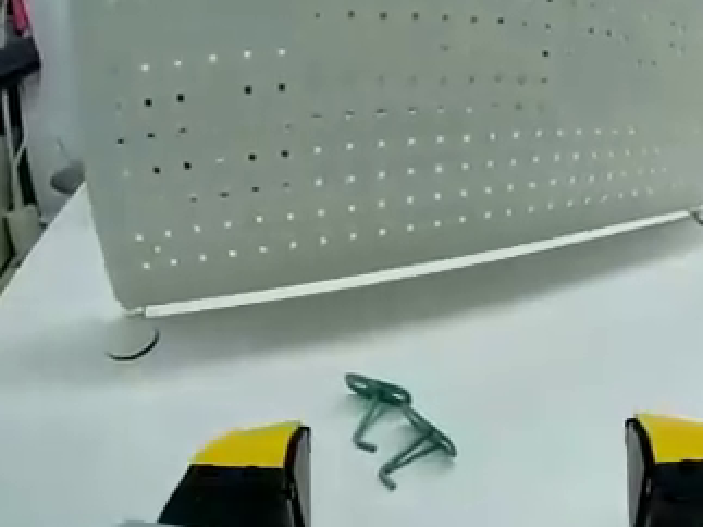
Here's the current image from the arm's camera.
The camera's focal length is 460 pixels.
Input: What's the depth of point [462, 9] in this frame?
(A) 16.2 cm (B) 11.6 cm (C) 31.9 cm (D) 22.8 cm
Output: (C)
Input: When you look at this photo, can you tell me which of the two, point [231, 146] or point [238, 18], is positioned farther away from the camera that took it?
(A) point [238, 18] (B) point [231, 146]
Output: (B)
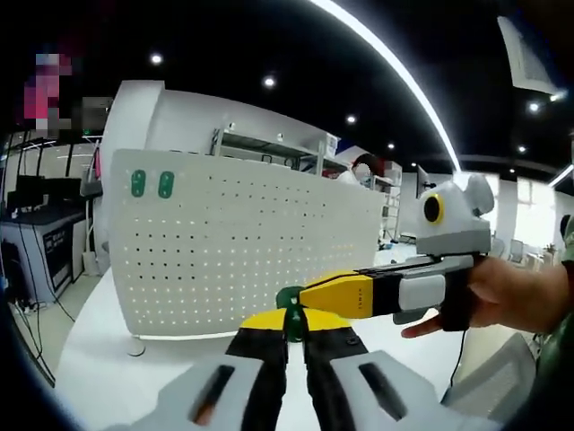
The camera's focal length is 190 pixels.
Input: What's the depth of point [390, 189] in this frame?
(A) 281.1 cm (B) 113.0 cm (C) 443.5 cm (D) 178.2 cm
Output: (C)
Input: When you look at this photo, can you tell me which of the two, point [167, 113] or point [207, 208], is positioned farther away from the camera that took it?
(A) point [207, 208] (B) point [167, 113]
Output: (B)
